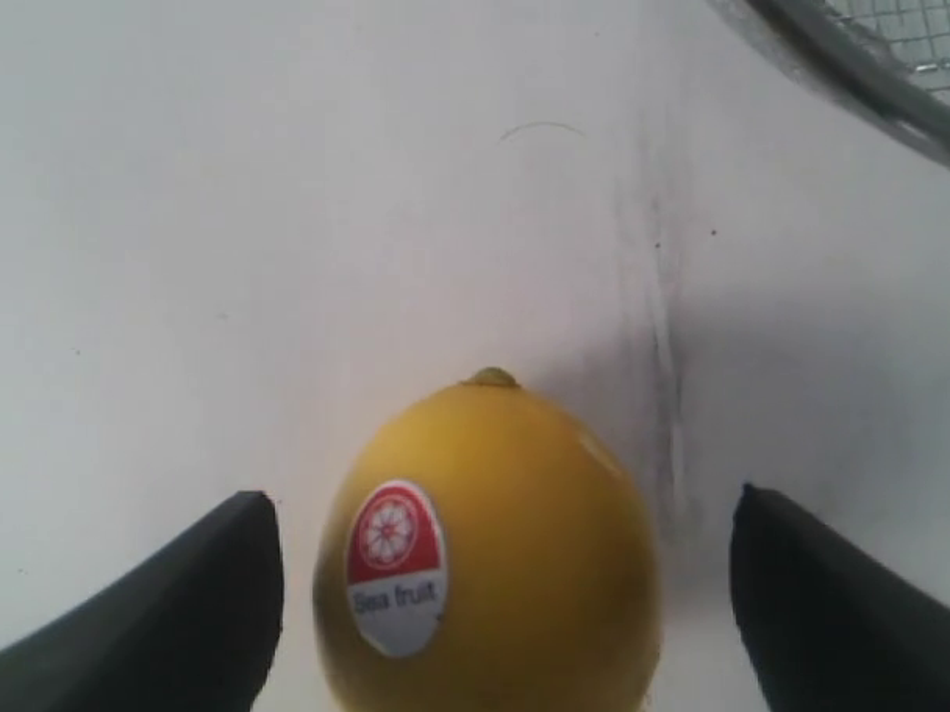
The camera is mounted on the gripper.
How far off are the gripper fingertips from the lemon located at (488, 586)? ~0.014 m
